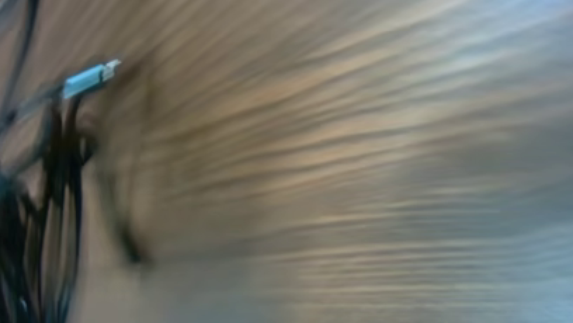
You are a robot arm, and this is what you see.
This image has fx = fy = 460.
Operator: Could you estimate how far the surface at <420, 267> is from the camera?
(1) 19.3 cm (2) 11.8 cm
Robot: 1
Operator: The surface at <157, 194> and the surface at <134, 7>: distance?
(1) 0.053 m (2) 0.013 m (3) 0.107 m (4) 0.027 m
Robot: 3
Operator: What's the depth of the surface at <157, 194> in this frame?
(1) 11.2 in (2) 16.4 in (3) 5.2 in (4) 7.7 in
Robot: 1
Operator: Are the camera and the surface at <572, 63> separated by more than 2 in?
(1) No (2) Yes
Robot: 2
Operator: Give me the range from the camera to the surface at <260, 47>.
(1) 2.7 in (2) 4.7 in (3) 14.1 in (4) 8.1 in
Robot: 4
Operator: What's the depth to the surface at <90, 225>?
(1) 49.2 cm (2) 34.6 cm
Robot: 2
